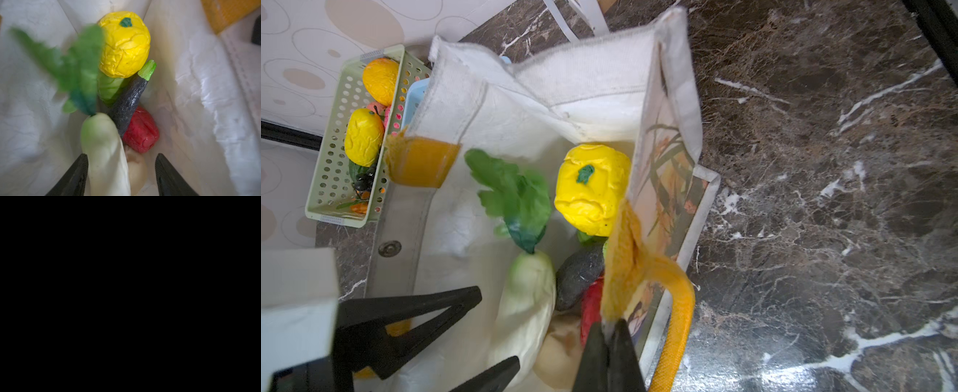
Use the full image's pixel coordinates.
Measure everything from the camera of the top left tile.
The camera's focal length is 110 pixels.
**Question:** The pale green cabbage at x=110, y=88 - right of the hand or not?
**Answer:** nope

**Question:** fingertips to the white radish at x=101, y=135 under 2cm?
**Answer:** nope

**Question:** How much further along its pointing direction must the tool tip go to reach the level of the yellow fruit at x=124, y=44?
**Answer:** 6.1cm

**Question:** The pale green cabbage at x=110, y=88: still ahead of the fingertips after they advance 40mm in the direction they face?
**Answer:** yep

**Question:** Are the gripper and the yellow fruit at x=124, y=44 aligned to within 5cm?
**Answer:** nope

